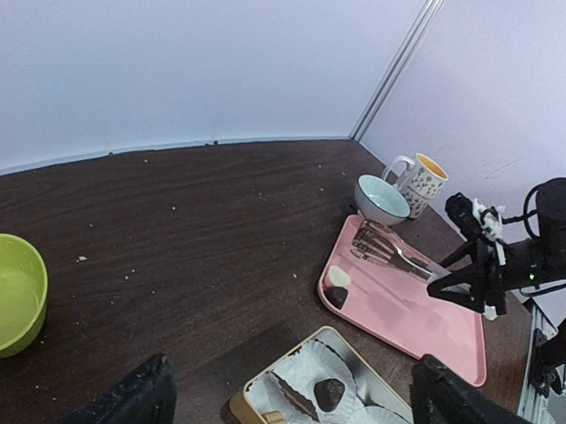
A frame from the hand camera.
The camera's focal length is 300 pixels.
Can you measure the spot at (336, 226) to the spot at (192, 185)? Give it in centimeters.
23.6 cm
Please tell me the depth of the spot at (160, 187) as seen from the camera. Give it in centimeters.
38.3 cm
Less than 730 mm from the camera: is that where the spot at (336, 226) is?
Yes
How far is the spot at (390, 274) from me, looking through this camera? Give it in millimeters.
444 mm
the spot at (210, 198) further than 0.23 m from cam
Yes
